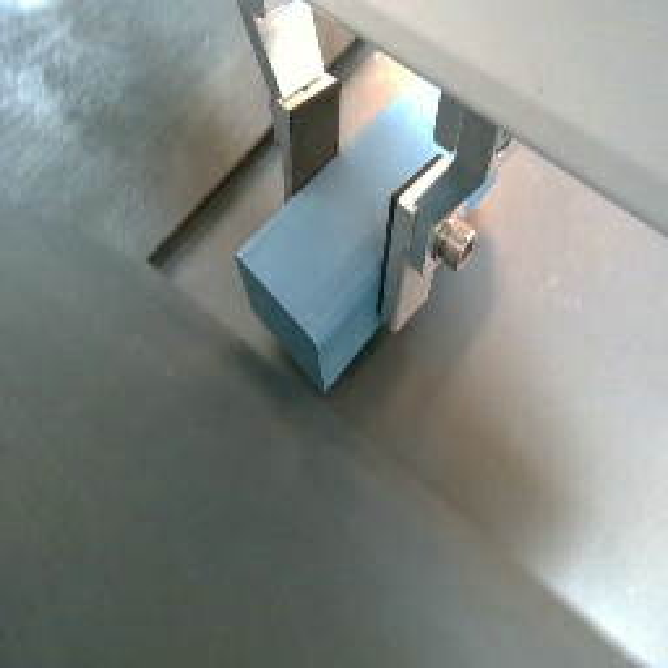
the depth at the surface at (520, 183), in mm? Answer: 185 millimetres
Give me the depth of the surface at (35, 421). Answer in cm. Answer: 6.7 centimetres
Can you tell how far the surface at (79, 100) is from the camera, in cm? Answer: 16.9 centimetres
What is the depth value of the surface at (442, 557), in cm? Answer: 9.5 centimetres
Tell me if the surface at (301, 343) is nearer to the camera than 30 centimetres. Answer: Yes
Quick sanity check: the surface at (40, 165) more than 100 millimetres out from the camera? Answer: Yes
